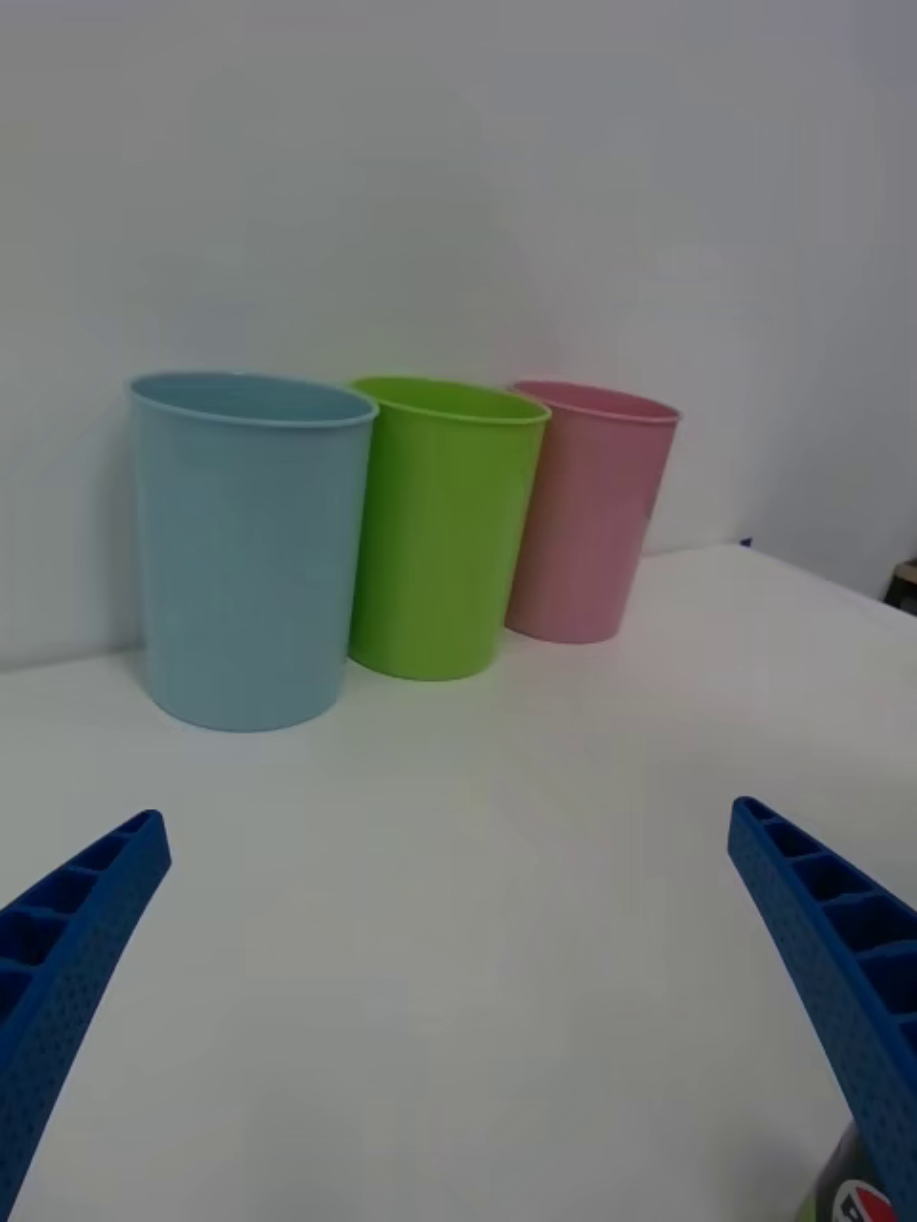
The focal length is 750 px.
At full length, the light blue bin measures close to 27 cm.
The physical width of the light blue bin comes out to 15 cm.
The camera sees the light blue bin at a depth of 47 cm.
